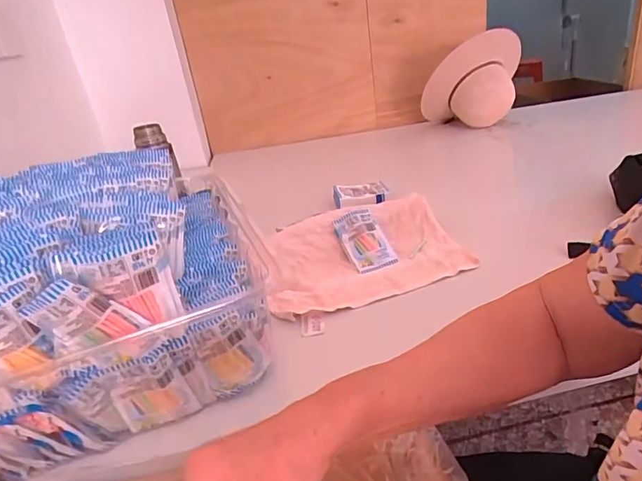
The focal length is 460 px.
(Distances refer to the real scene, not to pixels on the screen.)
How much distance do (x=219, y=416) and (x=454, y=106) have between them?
44.37 inches

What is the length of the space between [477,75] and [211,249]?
97.3cm

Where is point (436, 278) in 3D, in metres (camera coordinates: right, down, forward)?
(0.163, 0.053, 0.640)

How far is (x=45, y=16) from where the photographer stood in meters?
1.162

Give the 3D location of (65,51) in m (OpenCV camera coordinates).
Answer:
(-0.655, -0.490, 1.272)

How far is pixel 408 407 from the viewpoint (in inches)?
12.46

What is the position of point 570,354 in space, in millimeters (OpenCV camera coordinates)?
(193, 88, 341)

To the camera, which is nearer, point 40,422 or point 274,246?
point 40,422

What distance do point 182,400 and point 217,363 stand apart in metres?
0.048

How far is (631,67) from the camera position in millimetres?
1507

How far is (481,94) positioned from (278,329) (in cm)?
101.1

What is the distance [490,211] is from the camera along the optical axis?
1.491 m

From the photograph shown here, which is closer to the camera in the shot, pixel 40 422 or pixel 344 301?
pixel 40 422

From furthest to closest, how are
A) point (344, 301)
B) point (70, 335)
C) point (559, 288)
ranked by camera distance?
point (344, 301) → point (70, 335) → point (559, 288)

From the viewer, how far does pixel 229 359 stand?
1.548ft

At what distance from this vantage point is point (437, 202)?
1.460 m

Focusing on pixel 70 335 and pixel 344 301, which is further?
pixel 344 301

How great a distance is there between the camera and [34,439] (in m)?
0.435

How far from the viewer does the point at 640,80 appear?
4.998 feet

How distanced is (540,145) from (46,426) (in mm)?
1431

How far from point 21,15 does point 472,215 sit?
1.296 m

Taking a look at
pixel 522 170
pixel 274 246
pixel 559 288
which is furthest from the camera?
pixel 522 170

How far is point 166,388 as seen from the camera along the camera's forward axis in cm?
45.3
